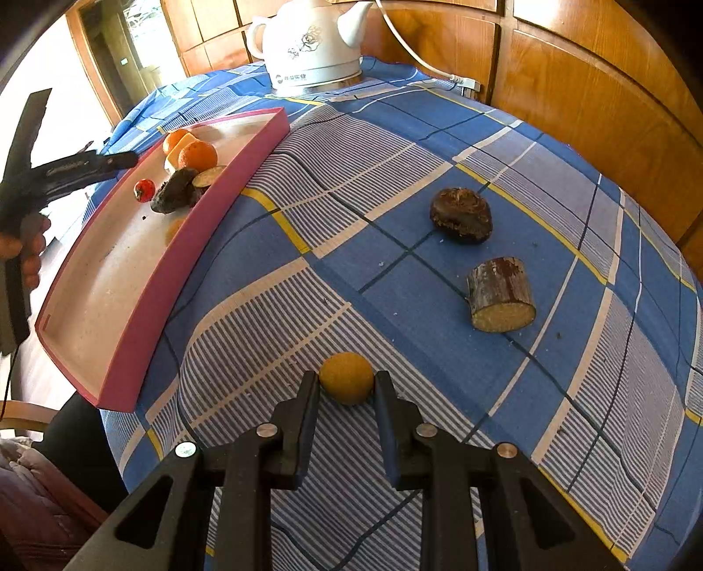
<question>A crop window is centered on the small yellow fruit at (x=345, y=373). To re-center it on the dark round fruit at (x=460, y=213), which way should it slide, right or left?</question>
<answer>Right</answer>
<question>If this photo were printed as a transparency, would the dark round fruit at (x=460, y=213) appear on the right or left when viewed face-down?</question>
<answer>Left</answer>
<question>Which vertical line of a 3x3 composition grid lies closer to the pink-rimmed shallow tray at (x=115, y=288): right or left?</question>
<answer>Left</answer>
